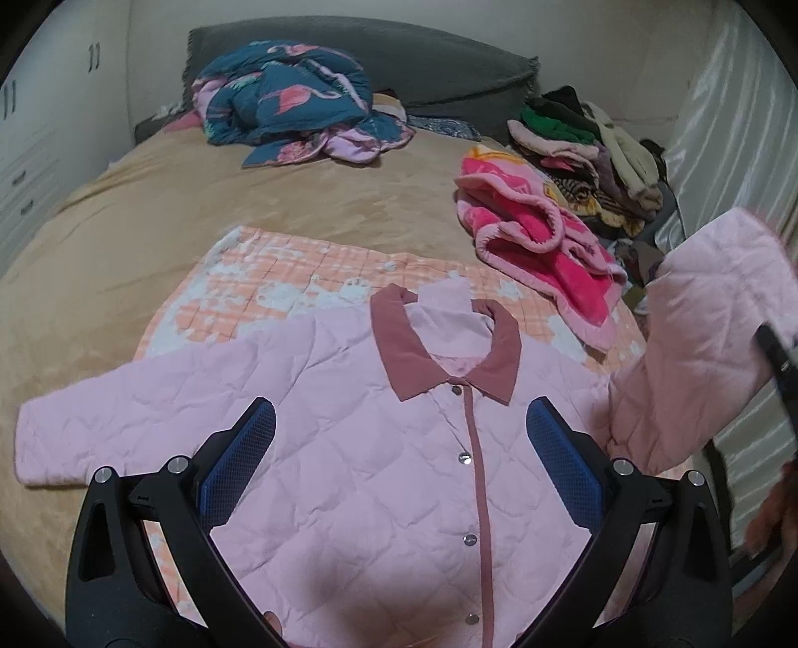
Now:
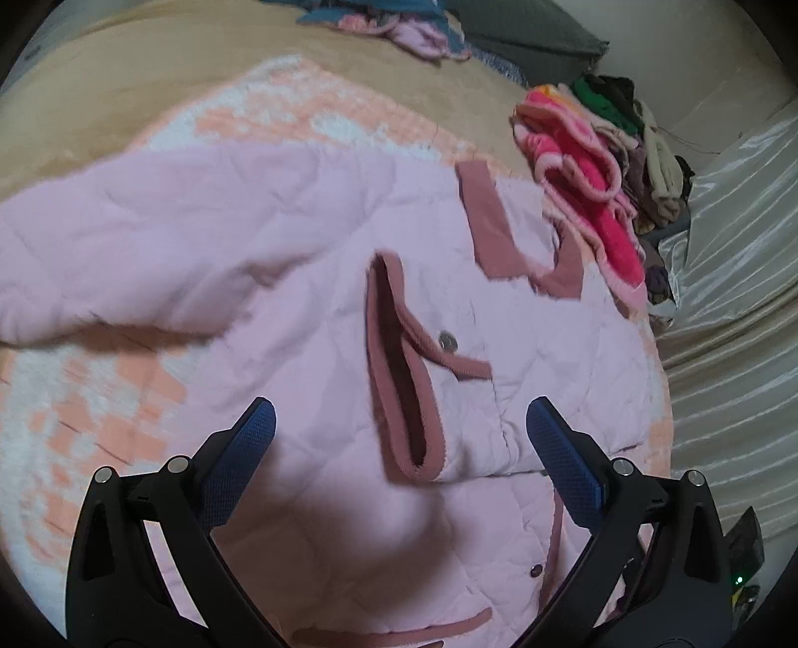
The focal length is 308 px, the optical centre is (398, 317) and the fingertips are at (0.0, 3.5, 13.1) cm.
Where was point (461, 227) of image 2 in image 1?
[375, 362]
